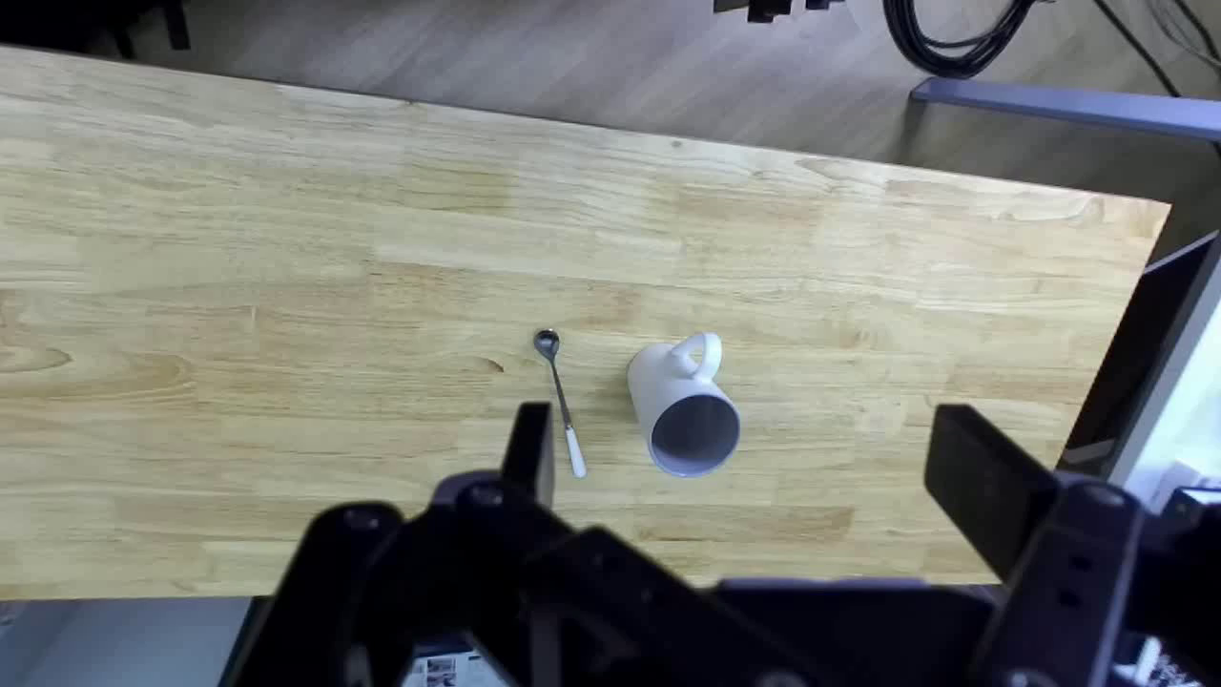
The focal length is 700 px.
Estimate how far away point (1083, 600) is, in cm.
8.5
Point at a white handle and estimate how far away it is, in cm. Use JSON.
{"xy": [569, 432], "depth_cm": 72.2}
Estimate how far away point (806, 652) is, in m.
0.081
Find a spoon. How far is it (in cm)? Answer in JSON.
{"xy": [545, 340], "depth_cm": 67.3}
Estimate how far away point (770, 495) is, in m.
0.809
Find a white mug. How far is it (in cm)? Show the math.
Location: (689, 418)
Endpoints: (669, 345), (702, 475)
Size in the image = √((702 − 669)² + (475 − 345)²) = 134 px
Physical size ≈ 12.8 cm
Distance from the camera = focal length × physical size ÷ size in the image = 700 × 12.8 ÷ 134 = 66.9 cm
